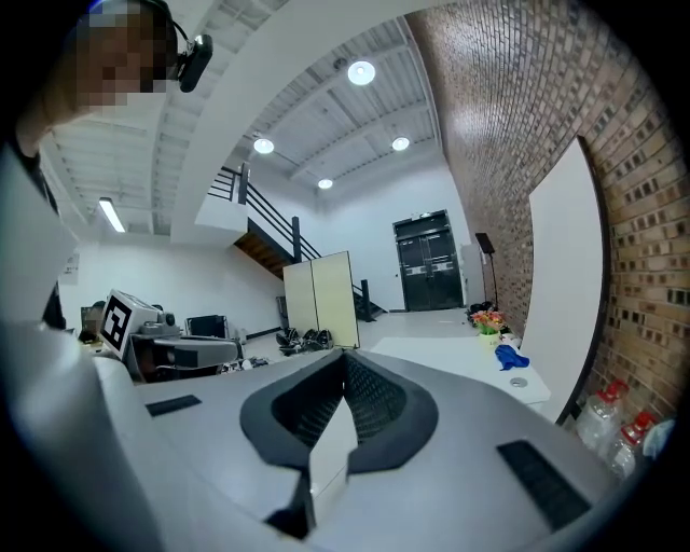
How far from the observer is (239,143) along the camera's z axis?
3.772m

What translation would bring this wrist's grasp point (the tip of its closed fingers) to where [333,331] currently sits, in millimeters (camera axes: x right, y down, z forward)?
(-233, 1121, 2952)

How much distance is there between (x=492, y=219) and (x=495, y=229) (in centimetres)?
19.1

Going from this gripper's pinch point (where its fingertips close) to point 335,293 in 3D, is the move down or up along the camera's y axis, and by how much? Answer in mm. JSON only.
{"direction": "down", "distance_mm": 369}

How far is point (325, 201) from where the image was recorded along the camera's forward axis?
725.0 centimetres

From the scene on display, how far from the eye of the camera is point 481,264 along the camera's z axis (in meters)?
3.479

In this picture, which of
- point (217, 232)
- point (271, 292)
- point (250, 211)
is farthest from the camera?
point (271, 292)

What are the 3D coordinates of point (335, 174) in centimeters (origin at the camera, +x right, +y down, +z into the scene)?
(-43.5, -421.1, 638.0)

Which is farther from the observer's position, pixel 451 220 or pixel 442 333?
pixel 451 220

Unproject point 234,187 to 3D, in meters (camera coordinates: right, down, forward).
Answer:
(-2.518, -1.914, 3.000)

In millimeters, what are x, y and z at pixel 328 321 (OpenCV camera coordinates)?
(-350, 999, 3130)

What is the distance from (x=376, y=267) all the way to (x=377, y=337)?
3.143 metres

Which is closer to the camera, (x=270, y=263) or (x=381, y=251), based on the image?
(x=270, y=263)

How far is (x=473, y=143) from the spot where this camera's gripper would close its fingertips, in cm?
352.3

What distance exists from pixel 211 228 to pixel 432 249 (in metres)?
6.026

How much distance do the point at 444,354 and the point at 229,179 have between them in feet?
15.655

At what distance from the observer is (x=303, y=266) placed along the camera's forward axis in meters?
3.463

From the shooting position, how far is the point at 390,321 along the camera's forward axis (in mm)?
4514

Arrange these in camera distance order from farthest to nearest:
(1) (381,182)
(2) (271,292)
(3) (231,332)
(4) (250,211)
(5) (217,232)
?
1. (1) (381,182)
2. (2) (271,292)
3. (4) (250,211)
4. (3) (231,332)
5. (5) (217,232)

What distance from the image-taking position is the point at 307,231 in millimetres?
6190

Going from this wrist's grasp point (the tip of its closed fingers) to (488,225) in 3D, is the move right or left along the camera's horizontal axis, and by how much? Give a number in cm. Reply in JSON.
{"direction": "right", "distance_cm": 273.9}

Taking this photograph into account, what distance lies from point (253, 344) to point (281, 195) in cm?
493.2

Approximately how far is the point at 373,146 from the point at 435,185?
2.641 m

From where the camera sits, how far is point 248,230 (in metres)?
3.343

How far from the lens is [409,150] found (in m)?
5.117

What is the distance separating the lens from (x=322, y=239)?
6862mm

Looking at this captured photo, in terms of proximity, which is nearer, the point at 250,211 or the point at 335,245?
the point at 250,211
